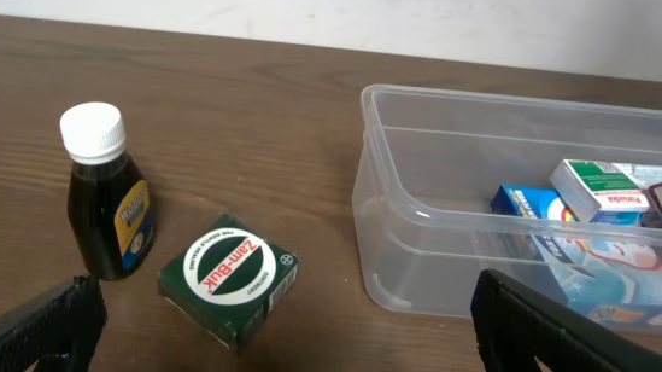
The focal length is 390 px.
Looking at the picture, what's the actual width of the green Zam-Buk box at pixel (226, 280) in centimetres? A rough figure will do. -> about 6 centimetres
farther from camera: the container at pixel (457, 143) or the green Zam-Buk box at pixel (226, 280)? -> the container
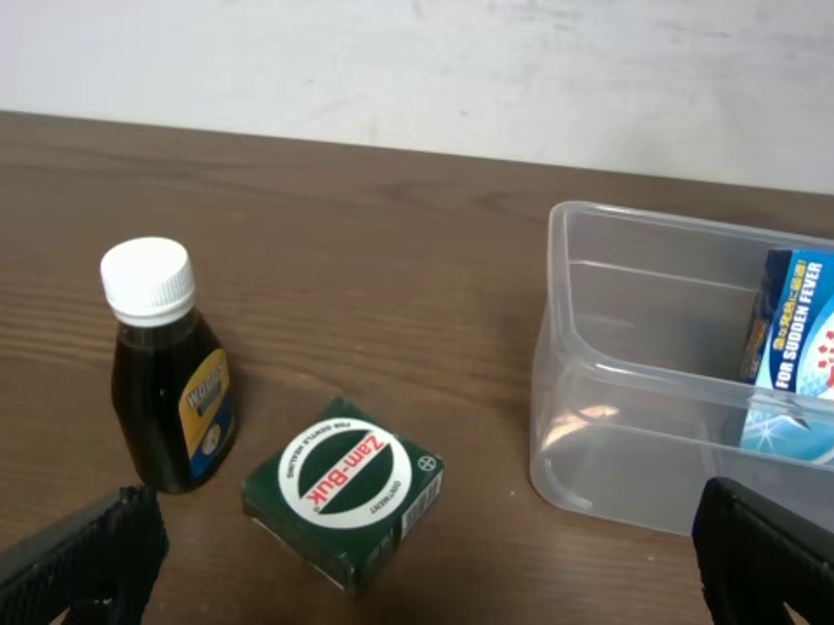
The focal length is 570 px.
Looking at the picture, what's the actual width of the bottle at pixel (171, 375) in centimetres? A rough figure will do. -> about 4 centimetres
